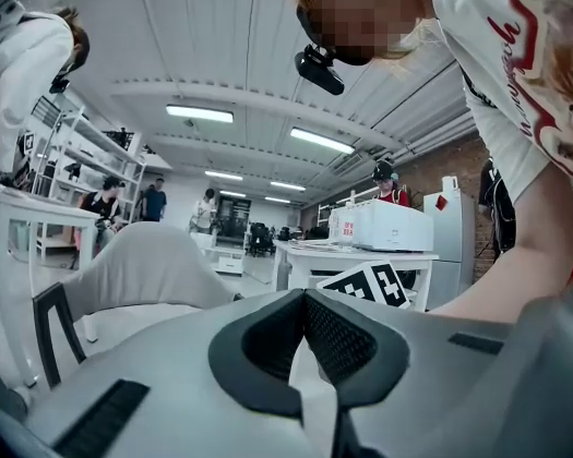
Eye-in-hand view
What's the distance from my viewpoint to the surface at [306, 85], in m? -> I'd say 1.80 m.
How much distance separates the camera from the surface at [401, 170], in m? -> That's 2.78 m.
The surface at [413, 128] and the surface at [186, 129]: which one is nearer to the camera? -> the surface at [413, 128]
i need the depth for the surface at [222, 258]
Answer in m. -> The depth is 2.76 m.
